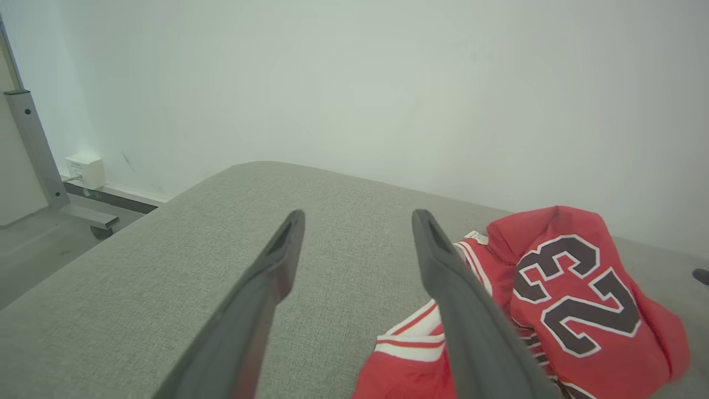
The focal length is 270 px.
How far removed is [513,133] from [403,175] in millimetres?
252

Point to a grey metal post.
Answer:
[32, 149]

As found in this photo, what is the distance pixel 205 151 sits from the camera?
0.706m

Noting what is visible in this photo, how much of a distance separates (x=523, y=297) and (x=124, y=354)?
30.7 cm

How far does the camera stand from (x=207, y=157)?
0.713 meters

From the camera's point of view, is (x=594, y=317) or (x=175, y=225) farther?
(x=175, y=225)

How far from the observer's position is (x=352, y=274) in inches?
10.56

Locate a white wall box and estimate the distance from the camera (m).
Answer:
(85, 170), 0.761 m

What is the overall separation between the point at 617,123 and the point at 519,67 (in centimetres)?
24.1

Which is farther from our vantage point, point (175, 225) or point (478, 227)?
point (478, 227)

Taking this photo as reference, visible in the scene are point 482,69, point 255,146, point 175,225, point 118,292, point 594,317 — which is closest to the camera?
point 594,317

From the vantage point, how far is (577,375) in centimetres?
17.6

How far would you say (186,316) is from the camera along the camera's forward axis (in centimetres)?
21.2

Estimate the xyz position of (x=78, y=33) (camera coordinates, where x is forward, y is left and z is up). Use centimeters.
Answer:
(62.4, 70.7, 45.2)

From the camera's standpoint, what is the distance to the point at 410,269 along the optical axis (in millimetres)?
285

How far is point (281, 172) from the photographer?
47.3cm

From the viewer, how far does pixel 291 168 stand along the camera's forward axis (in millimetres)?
506

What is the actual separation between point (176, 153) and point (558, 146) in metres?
0.945

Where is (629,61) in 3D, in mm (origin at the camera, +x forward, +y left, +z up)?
(476, -524, 286)
